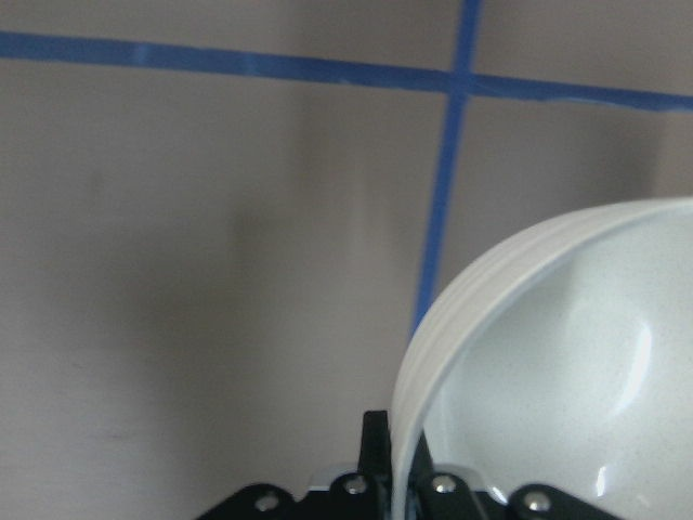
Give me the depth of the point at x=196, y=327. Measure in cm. 23.6 cm
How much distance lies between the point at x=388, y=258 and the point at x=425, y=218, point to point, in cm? 2.7 cm
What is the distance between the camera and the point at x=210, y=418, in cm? 25.0 cm
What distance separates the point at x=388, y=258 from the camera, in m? 0.251 m
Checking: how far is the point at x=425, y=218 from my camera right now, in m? 0.250 m
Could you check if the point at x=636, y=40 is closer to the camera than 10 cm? No
